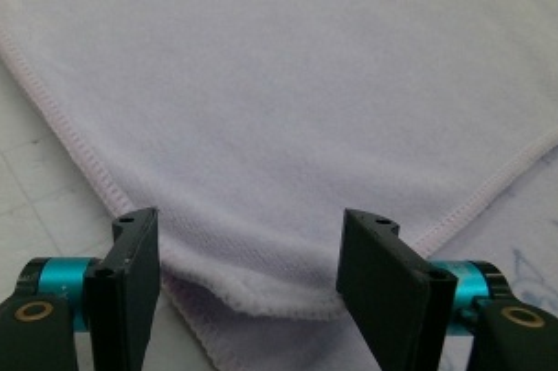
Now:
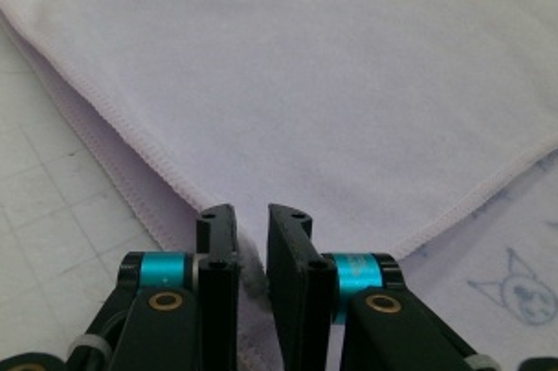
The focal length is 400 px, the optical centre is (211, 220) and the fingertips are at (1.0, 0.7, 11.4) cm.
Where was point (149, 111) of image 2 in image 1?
[125, 93]
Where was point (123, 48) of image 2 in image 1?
[96, 21]
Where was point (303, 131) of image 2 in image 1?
[296, 118]
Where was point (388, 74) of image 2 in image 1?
[385, 57]
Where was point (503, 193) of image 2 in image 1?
[507, 189]
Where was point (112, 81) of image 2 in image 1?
[81, 59]
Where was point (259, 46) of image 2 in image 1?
[247, 24]
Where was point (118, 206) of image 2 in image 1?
[88, 202]
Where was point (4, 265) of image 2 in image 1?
out of view
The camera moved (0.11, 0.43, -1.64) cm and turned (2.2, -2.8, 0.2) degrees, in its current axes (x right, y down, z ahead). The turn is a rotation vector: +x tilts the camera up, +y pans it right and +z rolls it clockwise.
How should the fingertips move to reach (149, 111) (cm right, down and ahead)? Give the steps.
Match in image 1: (125, 93)
Lens distortion: small
Without the rotation = (125, 93) rotated by (-2.2, 2.8, -0.2) degrees = (146, 111)
Shift in x = 146 - 149 = -3 px, too small to triangulate
Depth by eye ~ 17.5 cm
Right of the camera = (x - centre x) * depth / focal length = (149 - 211) * 17.5 / 400 = -2.7 cm
Down from the camera = (y - centre y) * depth / focal length = (111 - 220) * 17.5 / 400 = -4.8 cm
Offset = (right, down, depth) - fingertips = (-2.7, -4.8, 17.5) - (1.0, 0.7, 11.4) = (-3.7, -5.5, 6.1) cm
If I closed now, would that point be between the fingertips? no
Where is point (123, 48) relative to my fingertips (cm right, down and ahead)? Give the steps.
Match in image 1: (96, 21)
Lens distortion: small
Without the rotation = (96, 21) rotated by (-2.2, 2.8, -0.2) degrees = (118, 43)
Shift in x = 118 - 123 = -5 px, too small to triangulate
Depth by eye ~ 19.7 cm
Right of the camera = (x - centre x) * depth / focal length = (123 - 211) * 19.7 / 400 = -4.3 cm
Down from the camera = (y - centre y) * depth / focal length = (48 - 220) * 19.7 / 400 = -8.5 cm
Offset = (right, down, depth) - fingertips = (-4.3, -8.5, 19.7) - (1.0, 0.7, 11.4) = (-5.3, -9.2, 8.3) cm
If I closed now, would that point be between the fingertips? no
